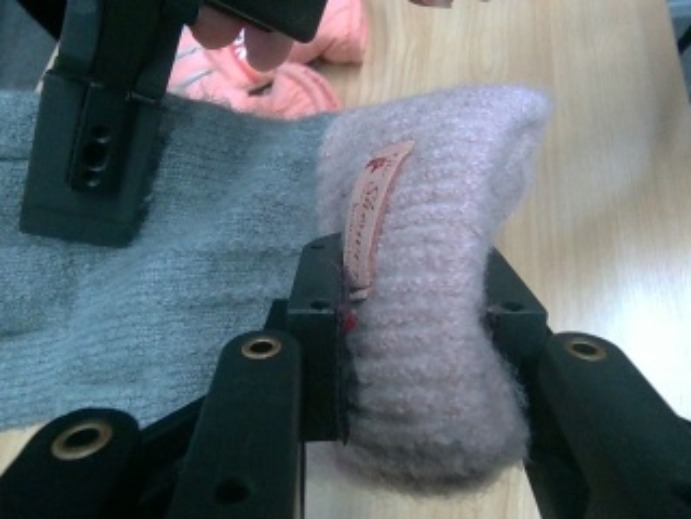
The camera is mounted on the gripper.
Is the spot at pixel (219, 171) nearer to the camera than the spot at pixel (577, 208), or the other way round?
=> spot at pixel (219, 171)
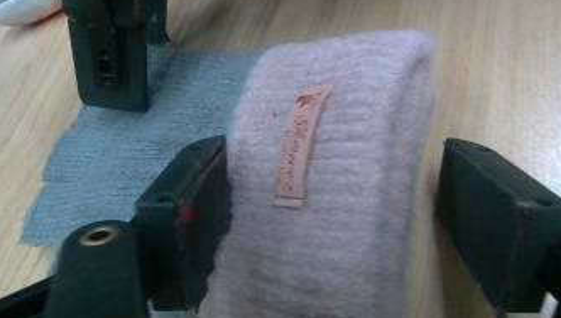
Is the spot at pixel (548, 296) nearer to the camera than the spot at pixel (424, 102), or the other way round?
=> spot at pixel (548, 296)
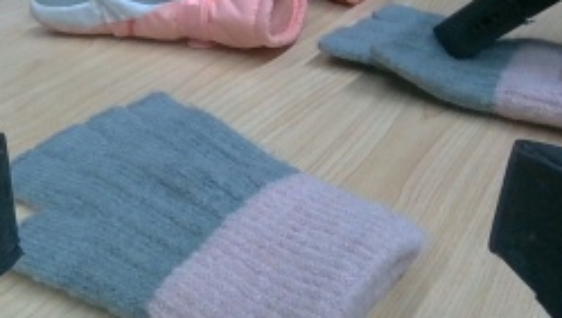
Is the spot at pixel (14, 316) nearer to the camera than the spot at pixel (127, 43), or the other way round?
=> spot at pixel (14, 316)
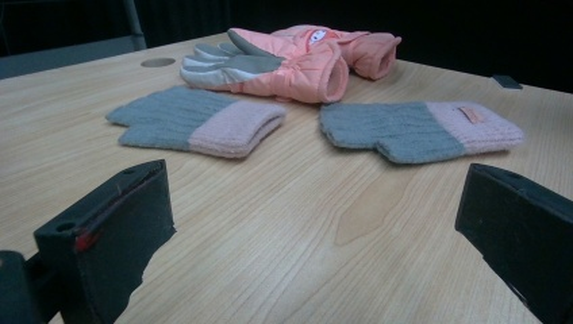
Is the spot at pixel (314, 68) nearer to the camera than the spot at pixel (264, 47), or the other way round?
=> spot at pixel (314, 68)
